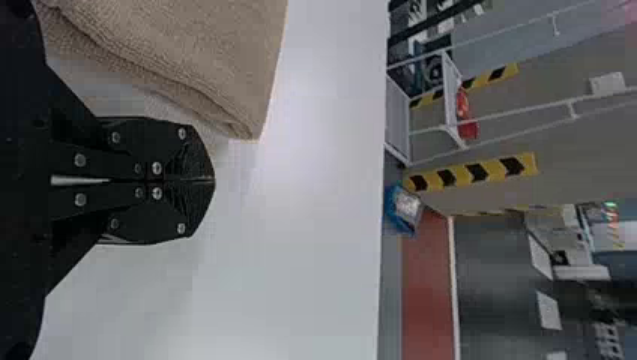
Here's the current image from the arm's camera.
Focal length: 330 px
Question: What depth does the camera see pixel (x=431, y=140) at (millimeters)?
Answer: The depth is 2163 mm.

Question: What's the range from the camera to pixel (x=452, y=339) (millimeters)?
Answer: Roughly 2623 mm.

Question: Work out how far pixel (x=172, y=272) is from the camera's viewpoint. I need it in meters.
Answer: Somewhere near 0.210 m.

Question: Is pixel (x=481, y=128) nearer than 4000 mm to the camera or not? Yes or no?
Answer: Yes

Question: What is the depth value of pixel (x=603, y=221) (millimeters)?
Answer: The camera is 10185 mm from pixel (x=603, y=221).

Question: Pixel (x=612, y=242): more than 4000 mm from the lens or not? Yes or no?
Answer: Yes

